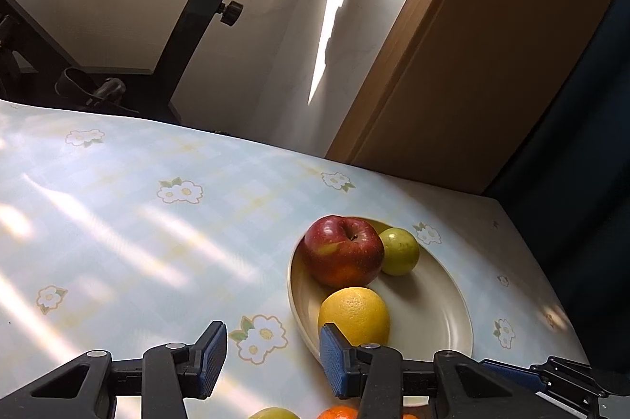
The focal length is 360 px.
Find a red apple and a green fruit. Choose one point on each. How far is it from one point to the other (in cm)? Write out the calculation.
Red apple: at (343, 250), depth ≈ 27.9 cm
Green fruit: at (399, 252), depth ≈ 33.0 cm
Difference in the image plane ≈ 6.6 cm
Depth difference = 33.0 − 27.9 = 5.1 cm
Total distance = √(difference in the image plane² + depth difference²) = √(6.6² + 5.1²) = 8.3 cm
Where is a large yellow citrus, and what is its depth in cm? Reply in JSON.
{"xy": [353, 314], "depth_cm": 23.3}
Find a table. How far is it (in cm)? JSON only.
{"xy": [87, 233], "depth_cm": 27.3}
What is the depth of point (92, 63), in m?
0.825
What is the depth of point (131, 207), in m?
0.307
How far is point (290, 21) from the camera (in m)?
0.836
